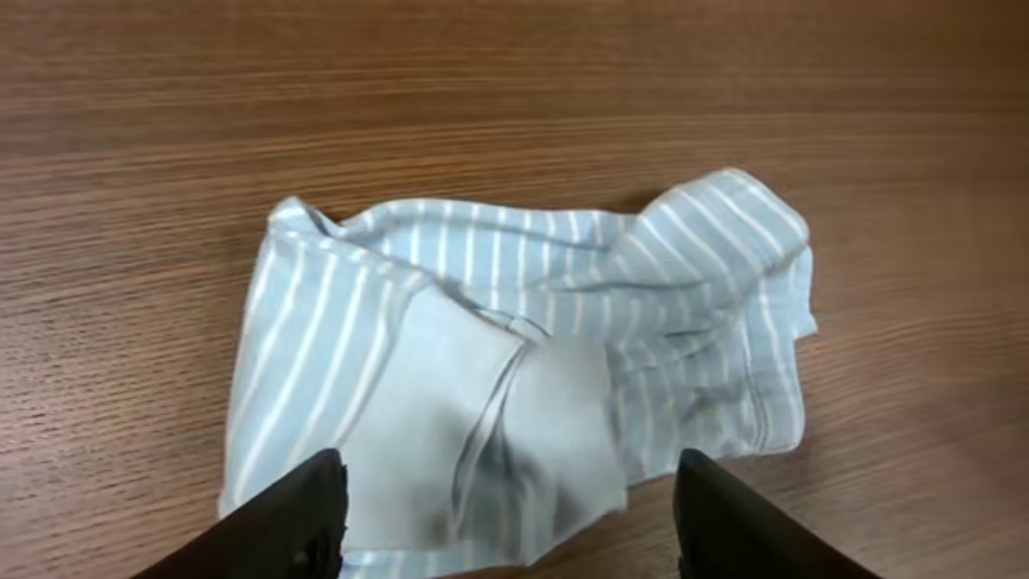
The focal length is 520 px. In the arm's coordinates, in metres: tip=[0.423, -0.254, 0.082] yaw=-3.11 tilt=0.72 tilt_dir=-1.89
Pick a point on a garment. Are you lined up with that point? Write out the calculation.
Garment: pixel (487, 344)
Spot straight below the gripper: (449, 446)
Error right in the picture ≈ 0.009 m
Error up in the picture ≈ 0.030 m
Picture right, in the arm's axes = (cos(yaw), sin(yaw)) = (cos(-3.11), sin(-3.11)) = (-1.000, -0.032)
Picture up, in the arm's axes = (-sin(yaw), cos(yaw)) = (0.032, -1.000)
Move = error right · picture right + error up · picture up = 0.009 · (-1.000, -0.032) + 0.030 · (0.032, -1.000) = (-0.008, -0.030) m
Goal = tip + move = (0.423, -0.254) + (-0.008, -0.030) = (0.415, -0.284) m
Distance to move = √((-0.008)² + (-0.030)²) = 0.031 m
Lined up (within 0.02 m)? 0.031 ≥ 0.02, so no
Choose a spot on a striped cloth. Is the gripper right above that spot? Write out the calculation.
Striped cloth: pixel (672, 283)
Spot straight below the gripper: (449, 446)
Error right in the picture ≈ 0.081 m
Error up in the picture ≈ 0.055 m
Picture right, in the arm's axes = (cos(yaw), sin(yaw)) = (cos(-3.11), sin(-3.11)) = (-1.000, -0.032)
Picture up, in the arm's axes = (-sin(yaw), cos(yaw)) = (0.032, -1.000)
Move = error right · picture right + error up · picture up = 0.081 · (-1.000, -0.032) + 0.055 · (0.032, -1.000) = (-0.079, -0.058) m
Goal = tip + move = (0.423, -0.254) + (-0.079, -0.058) = (0.344, -0.312) m
Distance to move = √((-0.079)² + (-0.058)²) = 0.098 m
Lined up (within 0.02 m)? 0.098 ≥ 0.02, so no
